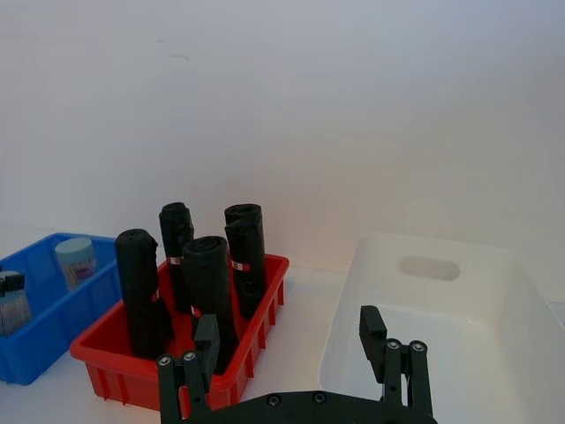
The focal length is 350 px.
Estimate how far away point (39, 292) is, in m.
0.550
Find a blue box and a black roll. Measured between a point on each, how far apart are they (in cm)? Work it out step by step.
Blue box: at (64, 313), depth ~ 42.2 cm
Black roll: at (150, 327), depth ~ 39.8 cm
Gap in the image plane ~ 11.6 cm
Depth gap = 42.2 - 39.8 = 2.4 cm
Distance = sqrt(gap in the image plane**2 + depth gap**2) = sqrt(11.6**2 + 2.4**2) = 11.8 cm
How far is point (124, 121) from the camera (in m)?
0.615
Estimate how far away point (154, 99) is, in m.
0.584
